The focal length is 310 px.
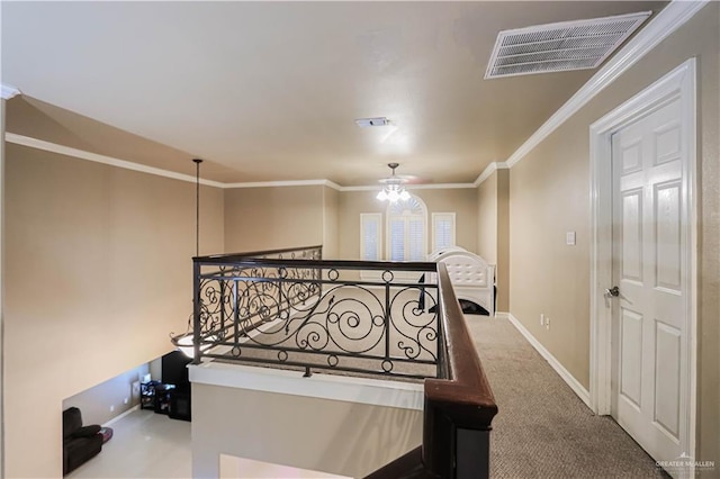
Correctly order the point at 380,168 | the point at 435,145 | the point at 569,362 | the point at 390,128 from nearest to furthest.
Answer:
the point at 569,362 < the point at 390,128 < the point at 435,145 < the point at 380,168

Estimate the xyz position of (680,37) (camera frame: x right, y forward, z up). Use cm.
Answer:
(165, 160, 104)

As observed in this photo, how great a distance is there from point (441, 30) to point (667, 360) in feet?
7.52

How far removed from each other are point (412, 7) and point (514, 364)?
3248 mm

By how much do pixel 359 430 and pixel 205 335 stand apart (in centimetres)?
169

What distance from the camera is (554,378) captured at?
114 inches

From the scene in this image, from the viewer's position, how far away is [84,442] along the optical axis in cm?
559

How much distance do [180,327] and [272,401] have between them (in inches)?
172

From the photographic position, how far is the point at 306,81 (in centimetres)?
237

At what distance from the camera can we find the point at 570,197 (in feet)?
9.19

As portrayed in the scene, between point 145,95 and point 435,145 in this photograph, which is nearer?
point 145,95

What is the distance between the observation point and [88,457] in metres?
5.60

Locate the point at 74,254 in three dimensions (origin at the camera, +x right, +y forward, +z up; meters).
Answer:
(-3.94, 4.29, -0.21)

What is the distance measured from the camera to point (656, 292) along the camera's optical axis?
1.87 m

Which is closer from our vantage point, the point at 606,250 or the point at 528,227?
the point at 606,250

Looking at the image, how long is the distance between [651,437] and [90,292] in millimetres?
6256

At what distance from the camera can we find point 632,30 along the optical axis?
5.78 ft

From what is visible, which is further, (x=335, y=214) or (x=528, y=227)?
(x=335, y=214)

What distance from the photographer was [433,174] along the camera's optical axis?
20.6 feet

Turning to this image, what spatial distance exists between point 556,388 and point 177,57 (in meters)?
3.90

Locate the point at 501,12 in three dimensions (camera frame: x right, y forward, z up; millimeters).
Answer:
(740, 1625, 1188)

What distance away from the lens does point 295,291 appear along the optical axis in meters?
5.93

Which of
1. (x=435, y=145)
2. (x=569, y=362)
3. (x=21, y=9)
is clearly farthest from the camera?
(x=435, y=145)
